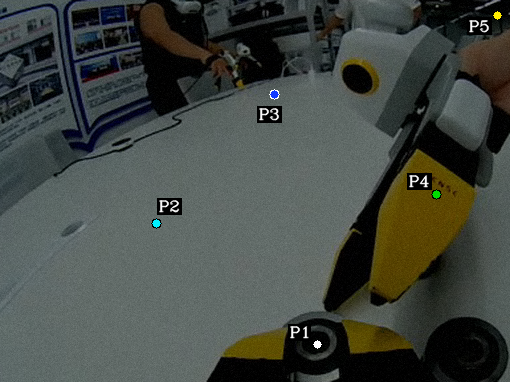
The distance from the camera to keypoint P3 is 92.6cm.
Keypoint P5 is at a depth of 370.0cm.
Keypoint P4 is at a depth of 7.6cm.
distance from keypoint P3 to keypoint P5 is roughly 715.8cm
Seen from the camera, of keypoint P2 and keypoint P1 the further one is keypoint P2.
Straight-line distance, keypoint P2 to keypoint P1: 22.6cm.
